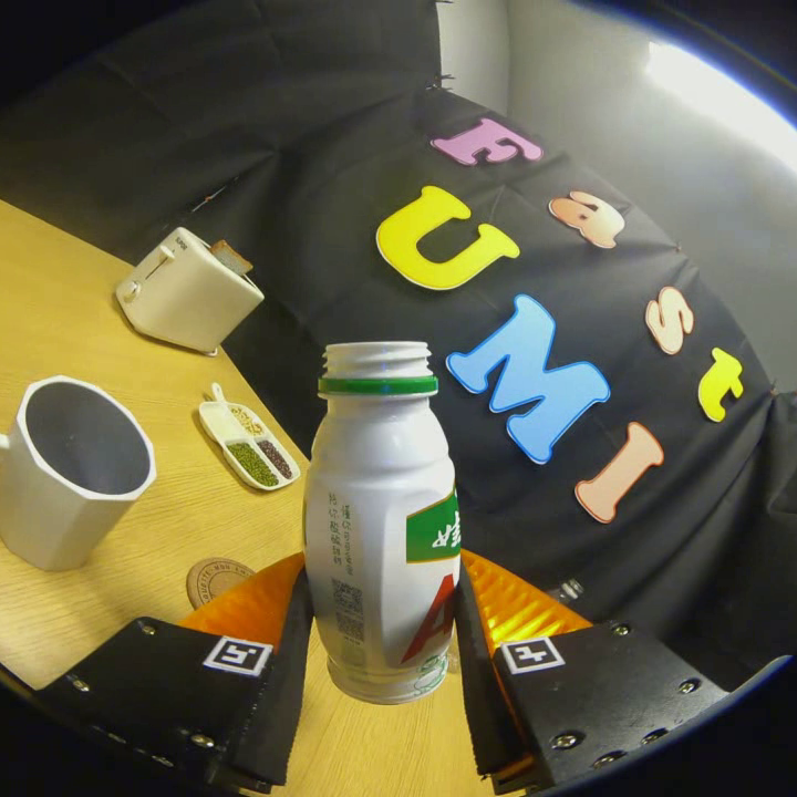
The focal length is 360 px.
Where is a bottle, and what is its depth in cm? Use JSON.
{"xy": [378, 505], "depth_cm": 9.4}
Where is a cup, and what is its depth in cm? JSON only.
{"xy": [83, 499], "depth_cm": 10.3}
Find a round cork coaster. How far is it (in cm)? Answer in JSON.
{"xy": [216, 573], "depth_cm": 24.5}
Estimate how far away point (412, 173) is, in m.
0.708
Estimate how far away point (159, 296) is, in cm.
41.1
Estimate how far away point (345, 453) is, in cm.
9.9
